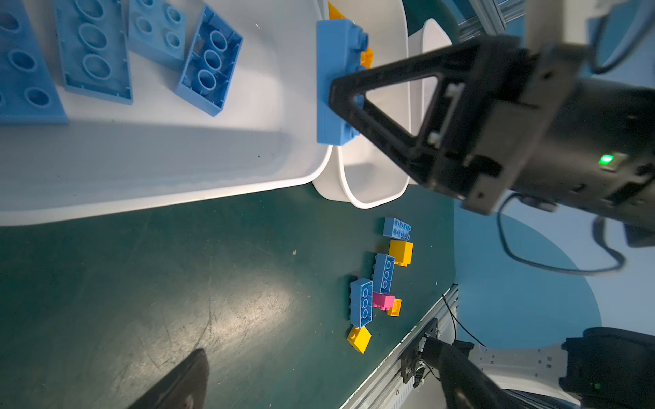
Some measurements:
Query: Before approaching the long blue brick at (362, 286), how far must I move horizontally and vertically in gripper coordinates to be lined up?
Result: 2.5 inches to the right; 6.1 inches down
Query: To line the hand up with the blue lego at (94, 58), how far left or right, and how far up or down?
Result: 5.4 inches to the left; 4.2 inches up
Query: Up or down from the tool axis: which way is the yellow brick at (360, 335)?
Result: down
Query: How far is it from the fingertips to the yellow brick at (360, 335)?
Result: 12.0 inches
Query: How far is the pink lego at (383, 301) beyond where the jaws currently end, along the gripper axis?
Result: 9.0 inches
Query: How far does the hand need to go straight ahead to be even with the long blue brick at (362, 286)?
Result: 8.3 inches
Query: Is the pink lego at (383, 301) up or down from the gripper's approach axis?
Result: down
